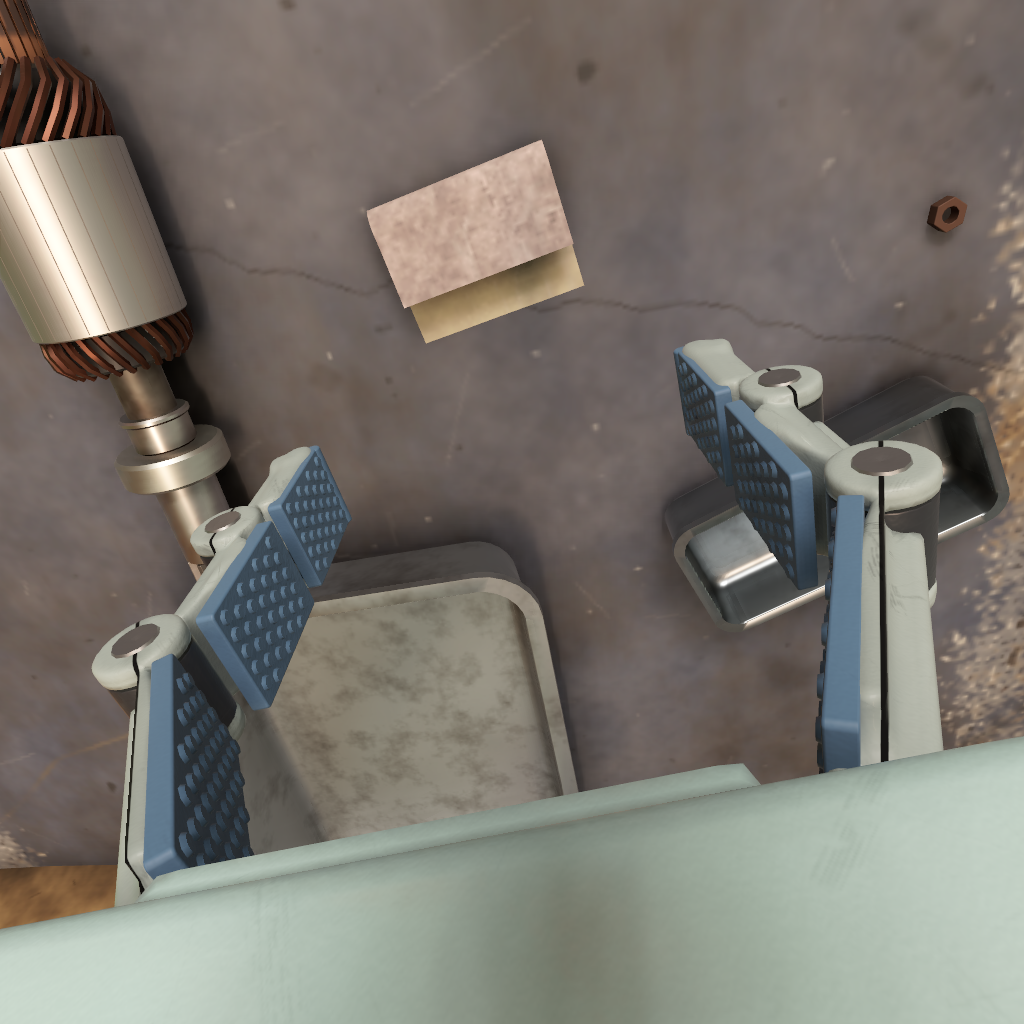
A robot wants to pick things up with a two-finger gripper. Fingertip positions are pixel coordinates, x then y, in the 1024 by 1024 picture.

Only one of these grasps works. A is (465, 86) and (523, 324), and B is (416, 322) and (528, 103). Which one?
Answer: A

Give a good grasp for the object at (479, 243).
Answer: [[441, 143], [497, 299]]

